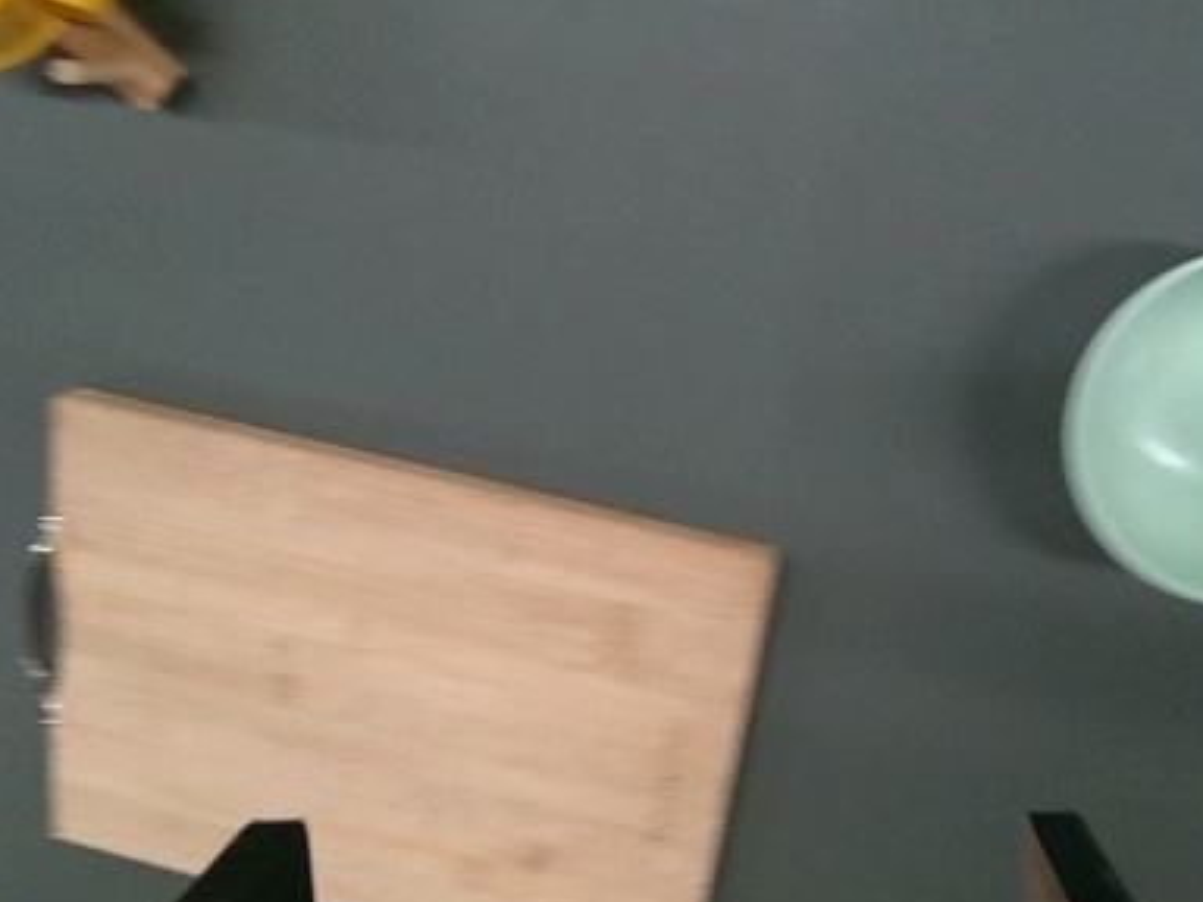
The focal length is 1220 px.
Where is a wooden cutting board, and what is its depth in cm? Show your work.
Position in the image: (484, 681)
Edge pixels: (57, 621), (735, 777)
Span in pixels = √((735 − 57)² + (777 − 621)²) = 696 px
Physical span ≈ 33.2 cm
Distance = focal length × physical span / span in pixels = 1220 × 33.2 / 696 = 58.2 cm
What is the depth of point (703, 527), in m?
0.529
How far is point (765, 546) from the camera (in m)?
0.524
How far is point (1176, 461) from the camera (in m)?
0.478
